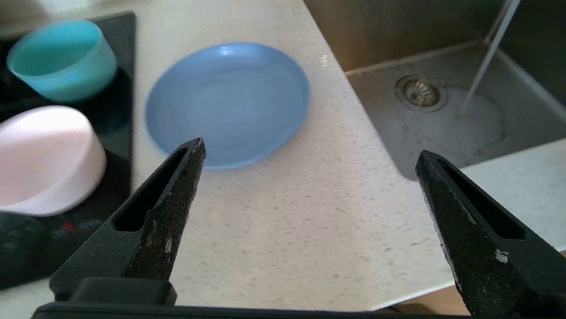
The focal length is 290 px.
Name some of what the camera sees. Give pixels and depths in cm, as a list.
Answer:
- plate (227, 102): 37.0 cm

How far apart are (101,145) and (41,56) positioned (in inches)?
7.81

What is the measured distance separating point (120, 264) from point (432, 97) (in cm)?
72.3

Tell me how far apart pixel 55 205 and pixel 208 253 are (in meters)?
0.16

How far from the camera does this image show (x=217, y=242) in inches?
10.96

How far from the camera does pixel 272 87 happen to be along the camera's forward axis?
37.8 centimetres

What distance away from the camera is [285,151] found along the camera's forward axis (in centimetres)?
32.9

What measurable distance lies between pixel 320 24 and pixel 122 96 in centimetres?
39.3

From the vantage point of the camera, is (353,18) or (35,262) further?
(353,18)

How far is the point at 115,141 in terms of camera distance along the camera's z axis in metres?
0.34

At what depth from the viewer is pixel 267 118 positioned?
13.82 inches

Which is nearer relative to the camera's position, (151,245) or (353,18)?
(151,245)

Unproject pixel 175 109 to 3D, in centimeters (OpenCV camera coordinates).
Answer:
(-13.6, -6.8, 36.1)

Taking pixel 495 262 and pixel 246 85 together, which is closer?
pixel 495 262

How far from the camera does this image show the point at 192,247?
27.7 cm

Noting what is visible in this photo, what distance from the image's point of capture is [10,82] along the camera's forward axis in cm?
41.0

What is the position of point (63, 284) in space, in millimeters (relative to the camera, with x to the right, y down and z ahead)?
(-47, 26, 60)

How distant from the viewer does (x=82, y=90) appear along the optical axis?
361 mm
